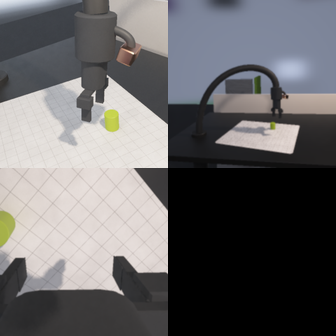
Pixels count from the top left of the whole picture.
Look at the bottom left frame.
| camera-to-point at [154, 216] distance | 23 cm |
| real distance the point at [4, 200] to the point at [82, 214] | 10 cm |
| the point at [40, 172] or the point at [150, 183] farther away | The point at [150, 183] |
